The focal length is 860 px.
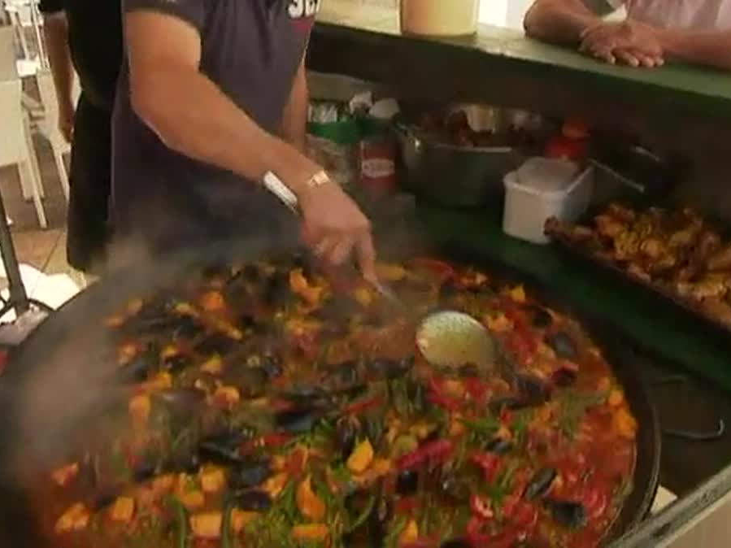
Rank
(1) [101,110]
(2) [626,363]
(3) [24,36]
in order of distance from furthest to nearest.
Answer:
1. (3) [24,36]
2. (1) [101,110]
3. (2) [626,363]

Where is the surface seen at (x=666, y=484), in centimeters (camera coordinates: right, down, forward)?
(47, 33, 137)

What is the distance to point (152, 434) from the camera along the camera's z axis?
1154mm

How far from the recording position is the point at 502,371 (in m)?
1.31

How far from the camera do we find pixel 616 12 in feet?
6.70

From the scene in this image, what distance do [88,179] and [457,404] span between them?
1283 mm

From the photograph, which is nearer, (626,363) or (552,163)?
(626,363)

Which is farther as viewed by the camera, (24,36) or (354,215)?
(24,36)

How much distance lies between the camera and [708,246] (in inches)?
61.6

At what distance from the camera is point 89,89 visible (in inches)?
80.6

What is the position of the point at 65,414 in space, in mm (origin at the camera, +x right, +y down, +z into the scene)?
(-414, 194, 1172)

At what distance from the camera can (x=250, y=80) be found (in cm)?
157

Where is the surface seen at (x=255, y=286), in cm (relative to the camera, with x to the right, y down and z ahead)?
(-19, 2, 147)

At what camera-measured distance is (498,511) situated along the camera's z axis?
1071 mm

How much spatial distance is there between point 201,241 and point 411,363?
52 centimetres

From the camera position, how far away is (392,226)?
1.69 metres

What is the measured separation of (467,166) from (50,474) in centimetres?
108

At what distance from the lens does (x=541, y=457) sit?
1159 mm

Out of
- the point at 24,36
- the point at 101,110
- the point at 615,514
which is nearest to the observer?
the point at 615,514

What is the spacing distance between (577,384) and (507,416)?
140 millimetres

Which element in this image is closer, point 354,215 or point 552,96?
point 354,215

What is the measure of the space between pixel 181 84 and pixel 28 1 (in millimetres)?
4865

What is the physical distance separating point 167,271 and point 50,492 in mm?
533
